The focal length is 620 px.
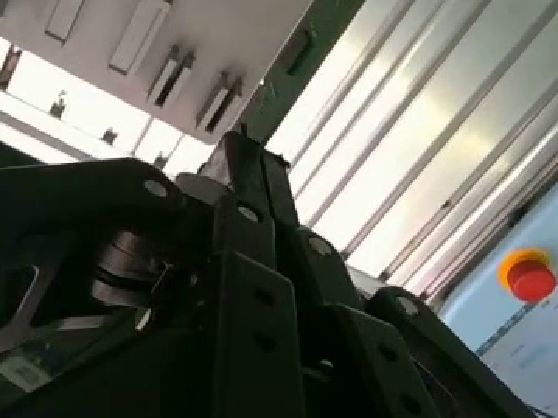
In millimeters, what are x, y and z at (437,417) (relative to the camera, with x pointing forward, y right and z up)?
(90, 22, -30)

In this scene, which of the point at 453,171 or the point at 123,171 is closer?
the point at 123,171

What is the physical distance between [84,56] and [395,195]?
0.238 meters

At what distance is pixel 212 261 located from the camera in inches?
4.06

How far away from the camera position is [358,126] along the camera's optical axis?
0.429 meters

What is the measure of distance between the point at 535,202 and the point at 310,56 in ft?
1.075

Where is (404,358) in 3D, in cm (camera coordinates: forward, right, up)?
(10.1, 2.0, -2.4)

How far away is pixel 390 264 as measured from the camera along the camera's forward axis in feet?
1.628

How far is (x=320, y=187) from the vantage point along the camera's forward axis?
1.488 feet

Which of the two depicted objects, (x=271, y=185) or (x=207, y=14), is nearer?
(x=271, y=185)

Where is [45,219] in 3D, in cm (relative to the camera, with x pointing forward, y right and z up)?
(9.1, -3.6, -0.2)

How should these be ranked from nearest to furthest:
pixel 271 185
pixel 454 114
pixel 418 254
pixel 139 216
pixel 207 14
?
pixel 139 216, pixel 271 185, pixel 207 14, pixel 454 114, pixel 418 254

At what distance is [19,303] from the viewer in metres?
0.095

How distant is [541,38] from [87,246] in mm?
380

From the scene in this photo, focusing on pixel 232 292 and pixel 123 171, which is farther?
pixel 123 171

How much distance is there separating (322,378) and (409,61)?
13.41 inches

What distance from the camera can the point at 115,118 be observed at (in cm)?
41.3

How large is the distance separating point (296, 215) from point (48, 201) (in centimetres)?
6.5

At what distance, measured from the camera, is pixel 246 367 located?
0.079m

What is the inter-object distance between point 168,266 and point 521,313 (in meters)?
0.424

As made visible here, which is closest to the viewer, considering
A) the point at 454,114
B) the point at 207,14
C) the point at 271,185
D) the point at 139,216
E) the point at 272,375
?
the point at 272,375

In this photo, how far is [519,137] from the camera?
44.3 centimetres

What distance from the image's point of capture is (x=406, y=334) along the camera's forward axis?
12.1 centimetres
